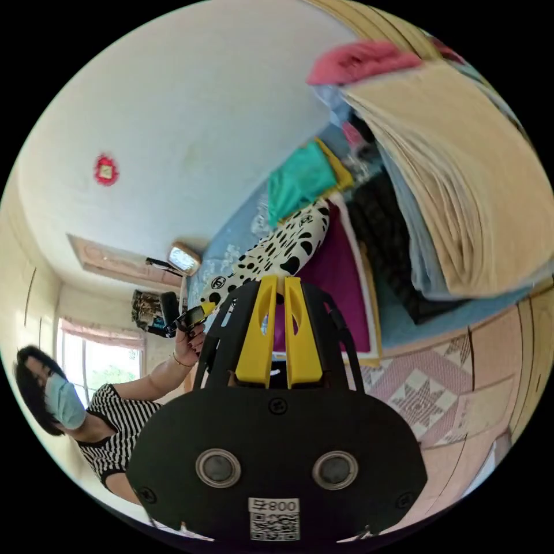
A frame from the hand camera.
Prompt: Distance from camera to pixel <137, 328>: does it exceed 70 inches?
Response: Yes

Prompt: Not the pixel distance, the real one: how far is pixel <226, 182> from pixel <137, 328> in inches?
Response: Roughly 135.9 inches.

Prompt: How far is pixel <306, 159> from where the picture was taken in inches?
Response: The camera is 21.6 inches from pixel <306, 159>.

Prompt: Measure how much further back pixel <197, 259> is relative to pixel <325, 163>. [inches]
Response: My estimate is 41.2 inches.

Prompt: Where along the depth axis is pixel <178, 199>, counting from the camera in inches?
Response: I'd say 37.9 inches.

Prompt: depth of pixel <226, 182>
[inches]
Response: 35.6 inches from the camera.

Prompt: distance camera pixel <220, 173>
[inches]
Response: About 33.0 inches from the camera.

